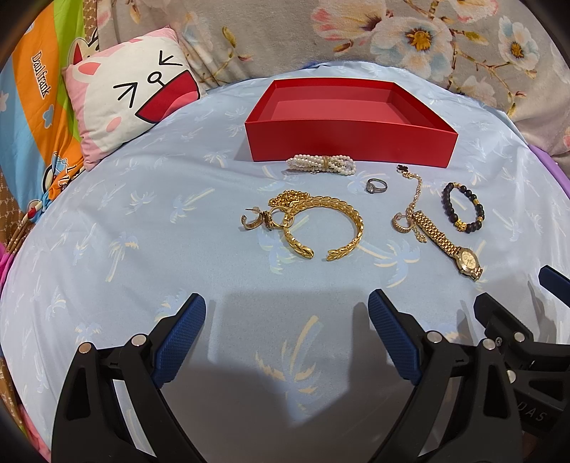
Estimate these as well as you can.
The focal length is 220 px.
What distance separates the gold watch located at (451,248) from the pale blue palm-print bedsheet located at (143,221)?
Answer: Just about 28.5 centimeters.
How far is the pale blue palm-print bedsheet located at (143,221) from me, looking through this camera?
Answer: That's 19.3 centimeters.
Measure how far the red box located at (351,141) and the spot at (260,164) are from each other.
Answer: Around 10.2 centimeters, point to point.
